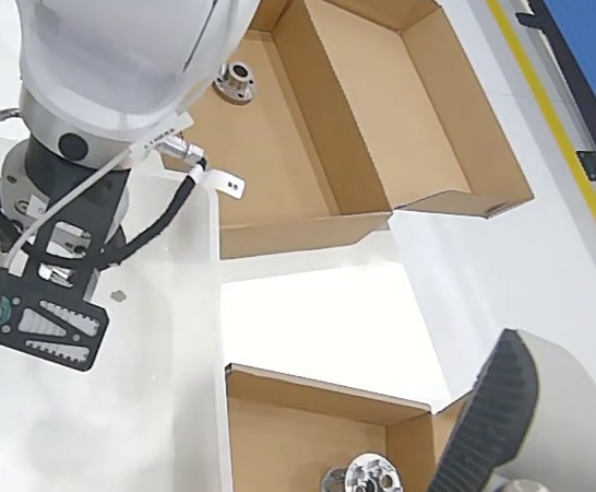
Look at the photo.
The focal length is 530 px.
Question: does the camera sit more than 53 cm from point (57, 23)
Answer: No

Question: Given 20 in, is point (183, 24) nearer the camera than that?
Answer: Yes

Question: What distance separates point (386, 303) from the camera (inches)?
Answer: 24.3 in

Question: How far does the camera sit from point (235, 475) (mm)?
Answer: 436 mm

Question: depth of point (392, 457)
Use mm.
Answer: 501 mm

